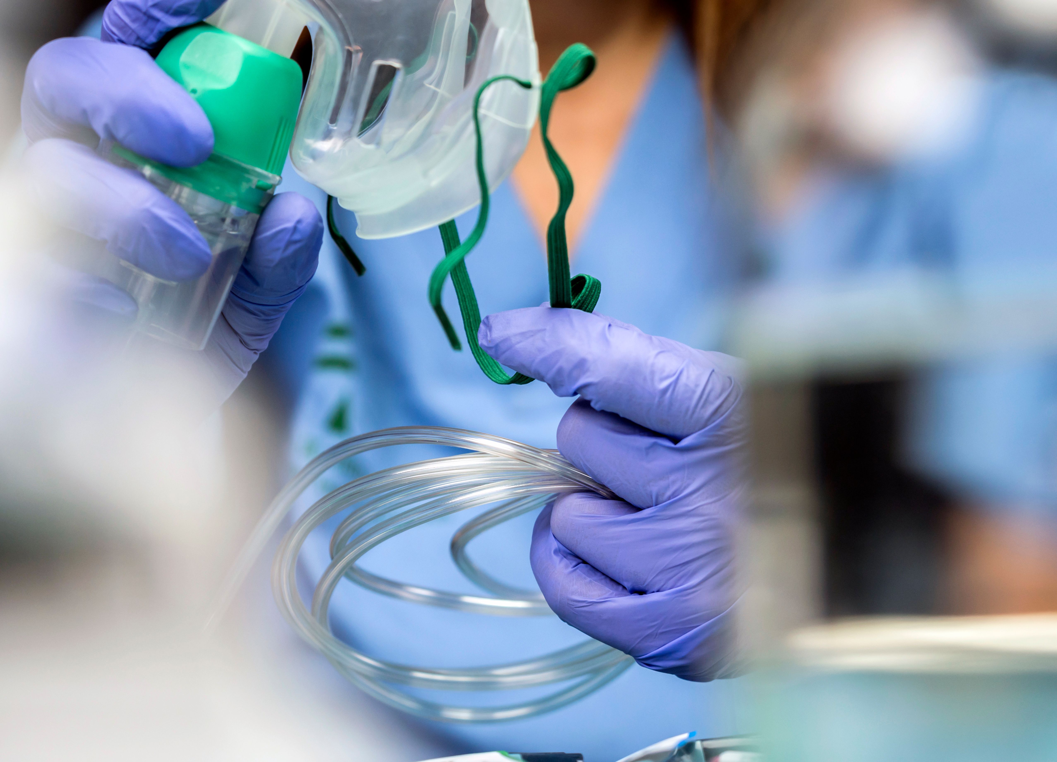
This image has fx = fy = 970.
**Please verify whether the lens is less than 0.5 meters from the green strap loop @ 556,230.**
Yes.

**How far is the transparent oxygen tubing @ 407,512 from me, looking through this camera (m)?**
0.305 meters.

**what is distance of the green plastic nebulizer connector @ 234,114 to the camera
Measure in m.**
0.242 meters.

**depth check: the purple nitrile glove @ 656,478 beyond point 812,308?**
Yes.

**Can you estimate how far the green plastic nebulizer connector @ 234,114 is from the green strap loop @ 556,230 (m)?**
0.085 meters.

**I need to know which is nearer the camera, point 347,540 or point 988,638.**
Point 988,638.

